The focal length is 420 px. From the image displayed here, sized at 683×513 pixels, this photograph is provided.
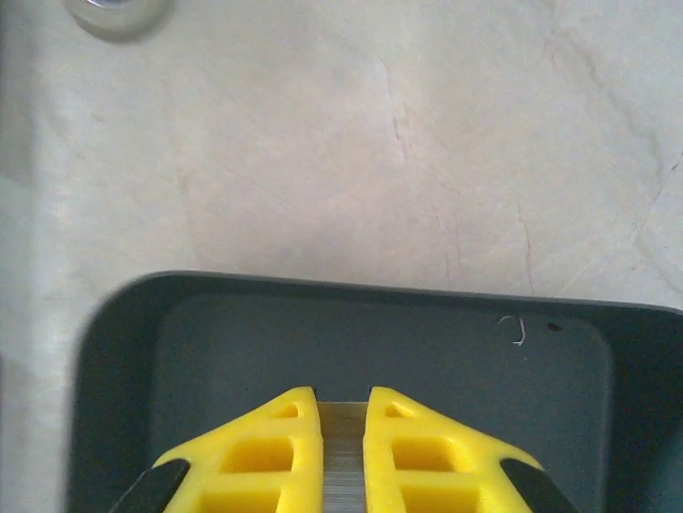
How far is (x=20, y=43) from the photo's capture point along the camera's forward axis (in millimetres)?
147

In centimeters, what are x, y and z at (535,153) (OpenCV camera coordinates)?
(7.5, -3.9, 15.8)

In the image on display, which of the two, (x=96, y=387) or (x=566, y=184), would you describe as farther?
(x=566, y=184)

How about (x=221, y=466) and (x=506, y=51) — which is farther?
(x=506, y=51)

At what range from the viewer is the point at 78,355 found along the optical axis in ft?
0.35

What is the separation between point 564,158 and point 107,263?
173mm

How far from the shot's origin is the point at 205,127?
15.1cm

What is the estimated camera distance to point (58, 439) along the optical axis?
0.15 meters

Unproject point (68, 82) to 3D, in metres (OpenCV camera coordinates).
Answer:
(-0.096, -0.062, 0.148)

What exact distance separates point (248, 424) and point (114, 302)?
59 millimetres

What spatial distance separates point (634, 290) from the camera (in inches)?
6.27

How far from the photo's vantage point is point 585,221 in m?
0.16

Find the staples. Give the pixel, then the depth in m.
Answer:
[343, 457], 0.085 m

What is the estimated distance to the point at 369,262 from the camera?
154 mm

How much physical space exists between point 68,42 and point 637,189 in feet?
0.71

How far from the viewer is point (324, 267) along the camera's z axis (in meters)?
0.15

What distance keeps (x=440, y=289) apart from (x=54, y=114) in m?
0.15

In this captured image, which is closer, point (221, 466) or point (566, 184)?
point (221, 466)
